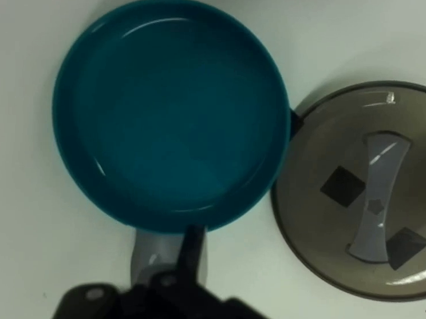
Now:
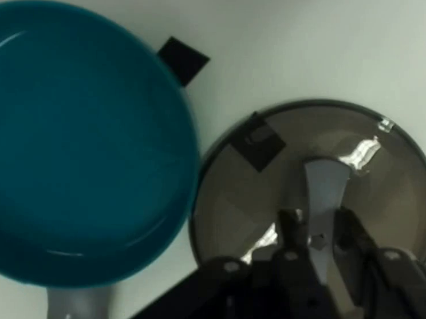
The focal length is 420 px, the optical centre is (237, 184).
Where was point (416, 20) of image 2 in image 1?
[407, 19]
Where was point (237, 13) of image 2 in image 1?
[263, 17]
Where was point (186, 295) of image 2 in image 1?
on the gripper
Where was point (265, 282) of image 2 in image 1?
on the gripper
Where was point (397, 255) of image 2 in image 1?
on the gripper
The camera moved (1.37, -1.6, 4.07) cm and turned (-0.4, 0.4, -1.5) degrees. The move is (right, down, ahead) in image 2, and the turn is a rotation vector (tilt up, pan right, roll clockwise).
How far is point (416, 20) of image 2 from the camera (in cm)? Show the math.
In image 1: (407, 19)
Lens distortion: small
Corrected for the turn = (407, 19) rotated by (0.4, -0.4, 1.5) degrees = (408, 21)
Disparity in x = 408 - 416 = -8 px, too small to triangulate
Depth by eye ≈ 16.9 cm
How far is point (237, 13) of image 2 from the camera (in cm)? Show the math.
In image 1: (263, 17)
Lens distortion: small
Corrected for the turn = (263, 17) rotated by (0.4, -0.4, 1.5) degrees = (265, 14)
Disparity in x = 265 - 237 = 28 px
Pixels from centre = 265 - 237 = 28 px
Depth = (focal length * move right - pixels from centre * move ahead) / disparity = (420 * 1.37 - 28 * 4.07) / 28 = (575.4 - 113.96) / 28 = 461.44 / 28 = 16.5 cm
